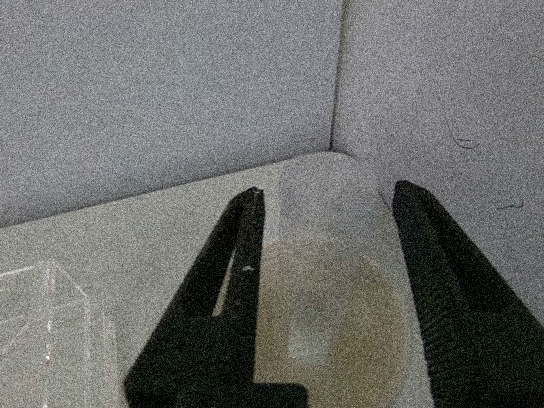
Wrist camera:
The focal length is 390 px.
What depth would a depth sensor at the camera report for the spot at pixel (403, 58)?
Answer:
20.9 cm
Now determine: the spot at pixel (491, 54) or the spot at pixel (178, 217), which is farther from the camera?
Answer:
the spot at pixel (178, 217)
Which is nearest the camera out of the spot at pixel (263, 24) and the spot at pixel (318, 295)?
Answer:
the spot at pixel (318, 295)
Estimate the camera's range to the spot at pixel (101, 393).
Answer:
20.4 cm
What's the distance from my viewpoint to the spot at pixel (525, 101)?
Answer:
14.0 cm
